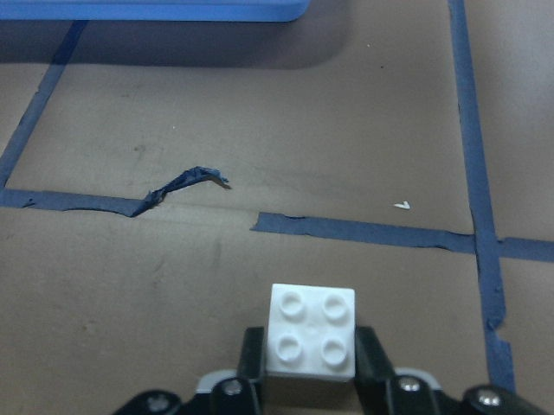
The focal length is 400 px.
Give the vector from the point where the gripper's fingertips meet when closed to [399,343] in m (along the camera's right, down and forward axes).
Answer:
(0.037, -0.003, 0.001)

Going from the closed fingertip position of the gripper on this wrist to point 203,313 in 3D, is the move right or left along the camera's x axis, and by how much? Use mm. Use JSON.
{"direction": "left", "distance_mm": 43}

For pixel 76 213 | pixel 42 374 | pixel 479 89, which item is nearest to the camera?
pixel 42 374

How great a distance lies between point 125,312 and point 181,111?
111 mm

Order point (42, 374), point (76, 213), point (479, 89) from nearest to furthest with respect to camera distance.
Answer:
point (42, 374), point (76, 213), point (479, 89)

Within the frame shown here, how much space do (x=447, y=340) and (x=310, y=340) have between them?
0.060 m

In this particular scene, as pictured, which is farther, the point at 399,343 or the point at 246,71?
the point at 246,71

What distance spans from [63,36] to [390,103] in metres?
0.205

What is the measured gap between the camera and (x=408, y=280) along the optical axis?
0.173 m

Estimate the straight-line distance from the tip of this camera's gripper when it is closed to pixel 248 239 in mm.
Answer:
55

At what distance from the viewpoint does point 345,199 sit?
19.3 cm

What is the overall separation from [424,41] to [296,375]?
0.669ft

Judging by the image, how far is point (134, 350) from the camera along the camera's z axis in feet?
0.537

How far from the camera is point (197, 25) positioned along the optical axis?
0.252 m

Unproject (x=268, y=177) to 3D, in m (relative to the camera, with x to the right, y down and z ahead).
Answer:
(-0.005, -0.015, 0.200)

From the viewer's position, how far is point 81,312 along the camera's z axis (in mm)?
172

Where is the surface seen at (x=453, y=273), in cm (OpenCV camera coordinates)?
(7.5, 2.9, 17.4)

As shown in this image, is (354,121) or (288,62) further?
(288,62)

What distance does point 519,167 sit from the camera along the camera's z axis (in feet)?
0.648

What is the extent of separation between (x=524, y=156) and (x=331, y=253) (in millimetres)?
111

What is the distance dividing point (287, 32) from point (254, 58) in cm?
2.9

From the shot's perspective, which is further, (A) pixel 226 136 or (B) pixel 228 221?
(A) pixel 226 136

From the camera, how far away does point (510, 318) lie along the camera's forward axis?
0.164m

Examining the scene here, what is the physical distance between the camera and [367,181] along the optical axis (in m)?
0.197

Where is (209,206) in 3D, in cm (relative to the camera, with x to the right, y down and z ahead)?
(-3.3, -0.1, 19.4)

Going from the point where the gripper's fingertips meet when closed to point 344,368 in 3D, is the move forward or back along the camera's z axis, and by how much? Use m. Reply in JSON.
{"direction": "back", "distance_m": 0.023}

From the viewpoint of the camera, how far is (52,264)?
183 millimetres
